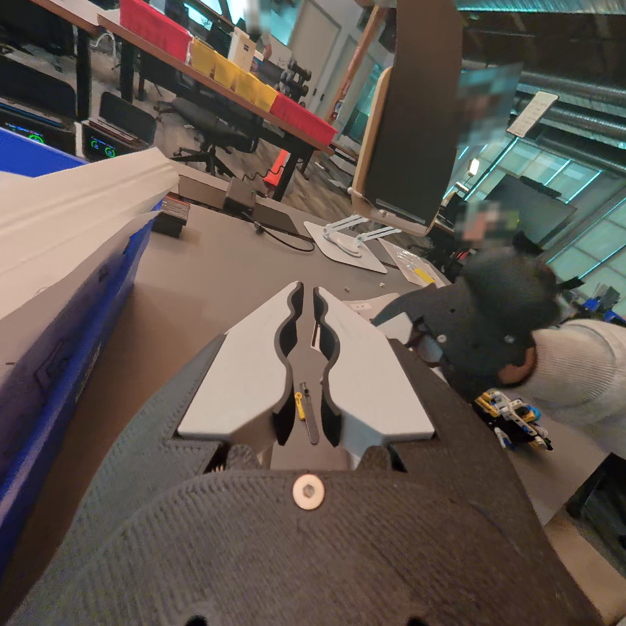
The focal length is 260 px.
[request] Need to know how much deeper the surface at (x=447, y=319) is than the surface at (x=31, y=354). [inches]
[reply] 3.9 inches.
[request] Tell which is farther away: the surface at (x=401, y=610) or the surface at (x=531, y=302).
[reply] The surface at (x=531, y=302).
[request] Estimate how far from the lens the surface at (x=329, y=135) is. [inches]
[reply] 65.4 inches.
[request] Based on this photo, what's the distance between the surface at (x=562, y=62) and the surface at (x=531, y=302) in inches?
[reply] 253.8 inches.
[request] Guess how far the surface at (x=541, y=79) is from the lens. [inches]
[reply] 165.6 inches.
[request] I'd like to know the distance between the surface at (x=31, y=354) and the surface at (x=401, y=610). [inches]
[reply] 5.6 inches.
